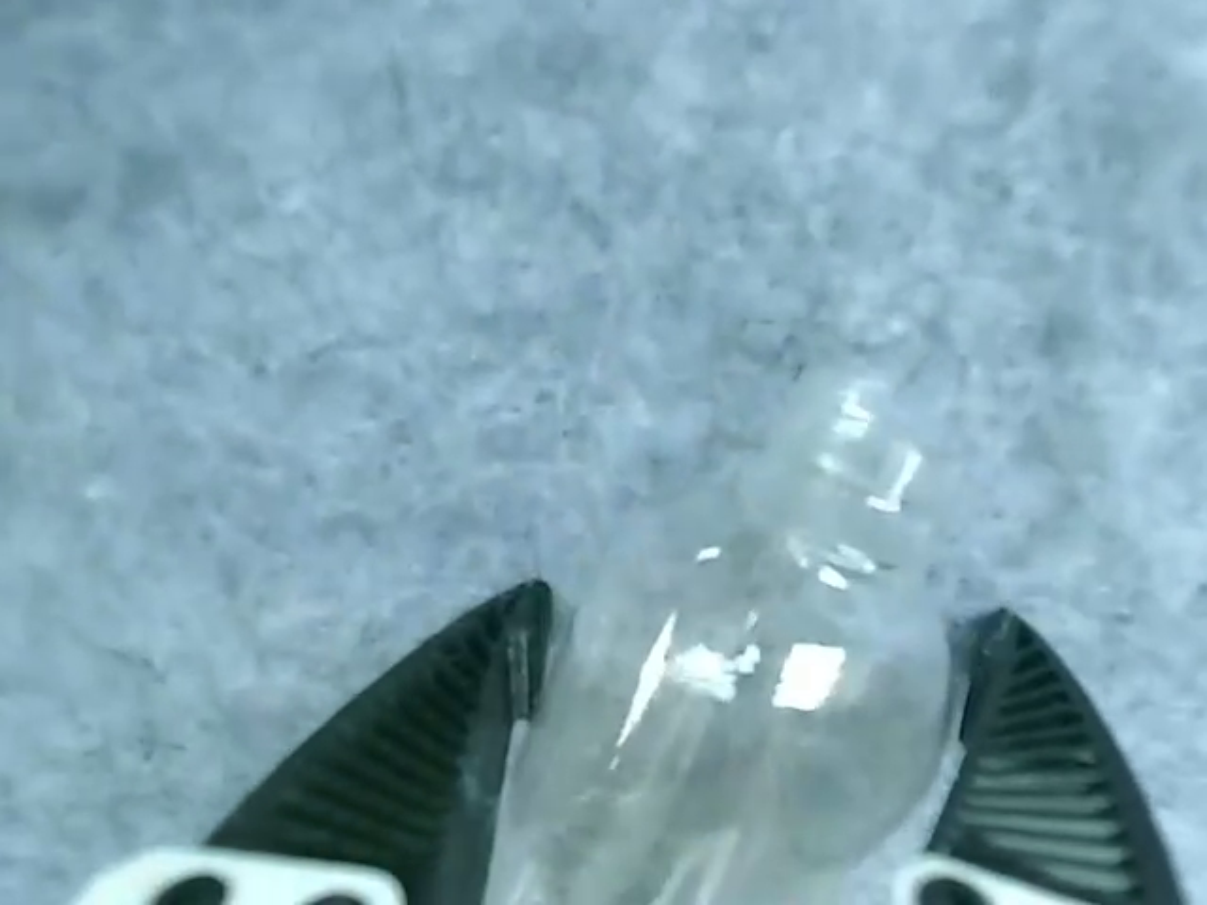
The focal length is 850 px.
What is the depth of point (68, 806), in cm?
13.4
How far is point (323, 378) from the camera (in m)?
0.099
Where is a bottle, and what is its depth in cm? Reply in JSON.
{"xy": [740, 726], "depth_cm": 11.3}
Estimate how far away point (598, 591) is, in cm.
11.0
